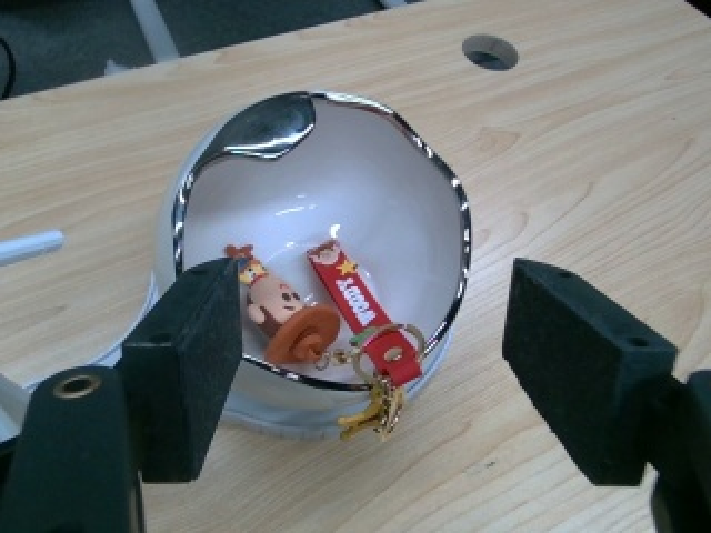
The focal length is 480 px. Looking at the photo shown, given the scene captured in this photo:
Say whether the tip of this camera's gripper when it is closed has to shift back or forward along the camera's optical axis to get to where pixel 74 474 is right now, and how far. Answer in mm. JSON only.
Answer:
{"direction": "back", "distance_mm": 64}

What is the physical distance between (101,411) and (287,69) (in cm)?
36.3

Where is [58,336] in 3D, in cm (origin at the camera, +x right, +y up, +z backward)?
(-15.6, -3.7, -24.5)

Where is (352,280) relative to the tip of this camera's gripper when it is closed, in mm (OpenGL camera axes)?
(-5, 1, -120)

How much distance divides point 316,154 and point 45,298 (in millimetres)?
169

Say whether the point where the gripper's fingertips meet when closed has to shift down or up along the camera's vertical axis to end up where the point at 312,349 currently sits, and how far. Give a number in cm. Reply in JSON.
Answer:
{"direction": "down", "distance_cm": 3.0}

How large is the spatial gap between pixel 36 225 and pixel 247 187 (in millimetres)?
144

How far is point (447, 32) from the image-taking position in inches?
16.92

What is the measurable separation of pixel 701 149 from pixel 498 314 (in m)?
0.244

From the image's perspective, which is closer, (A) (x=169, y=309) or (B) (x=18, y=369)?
(A) (x=169, y=309)

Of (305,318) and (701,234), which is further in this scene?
(701,234)

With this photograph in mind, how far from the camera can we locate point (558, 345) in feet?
0.276

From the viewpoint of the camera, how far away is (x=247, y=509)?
217 mm

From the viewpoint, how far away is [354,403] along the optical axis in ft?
0.608

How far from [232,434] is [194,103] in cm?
23.8

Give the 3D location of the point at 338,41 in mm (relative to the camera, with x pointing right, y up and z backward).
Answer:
(-14, 190, -404)

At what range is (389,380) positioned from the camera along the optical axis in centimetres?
17.8

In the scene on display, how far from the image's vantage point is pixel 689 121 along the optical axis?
40.8cm

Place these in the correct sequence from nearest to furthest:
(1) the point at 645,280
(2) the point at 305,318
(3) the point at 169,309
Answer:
(3) the point at 169,309
(2) the point at 305,318
(1) the point at 645,280

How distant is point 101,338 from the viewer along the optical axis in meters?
0.247

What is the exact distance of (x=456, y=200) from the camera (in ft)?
0.707

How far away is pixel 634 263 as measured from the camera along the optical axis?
322mm

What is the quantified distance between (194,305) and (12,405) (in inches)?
5.24

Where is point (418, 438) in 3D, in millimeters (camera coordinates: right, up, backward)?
(32, -87, -245)

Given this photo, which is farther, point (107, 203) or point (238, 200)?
point (107, 203)

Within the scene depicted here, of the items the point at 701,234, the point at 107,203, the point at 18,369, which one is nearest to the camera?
the point at 18,369

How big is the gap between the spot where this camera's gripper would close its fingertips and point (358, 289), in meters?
0.116
